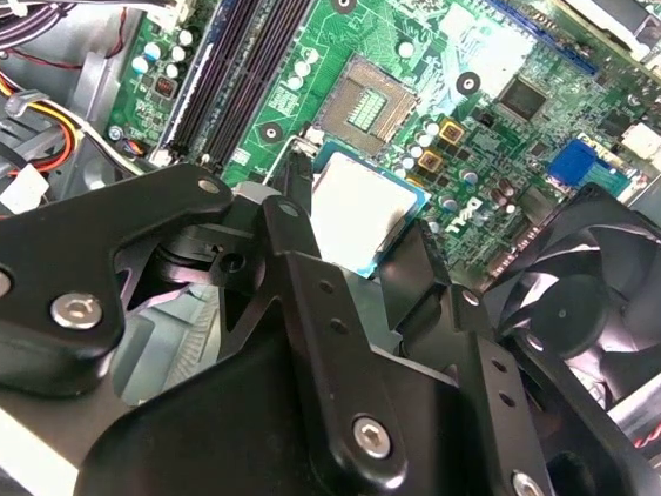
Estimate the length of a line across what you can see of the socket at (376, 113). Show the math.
True size: about 4.0 cm
Endpoints: (335, 89), (400, 127)
Apparent size = sqrt((400 - 335)^2 + (127 - 89)^2) = 75 px
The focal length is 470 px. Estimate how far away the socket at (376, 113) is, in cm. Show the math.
Depth = focal length * true size / apparent size = 470 * 4.0 / 75 = 25.1 cm
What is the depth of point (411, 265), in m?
0.141
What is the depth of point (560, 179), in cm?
25.7
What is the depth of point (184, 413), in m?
0.061
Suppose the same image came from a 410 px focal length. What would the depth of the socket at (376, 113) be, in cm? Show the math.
Depth = focal length * true size / apparent size = 410 * 4.0 / 75 = 21.9 cm
